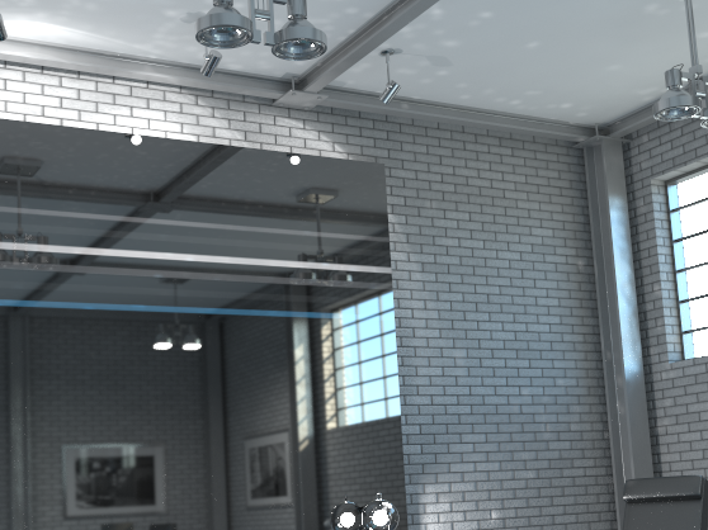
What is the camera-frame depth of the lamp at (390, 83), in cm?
750.1
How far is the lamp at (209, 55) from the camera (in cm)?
687.3
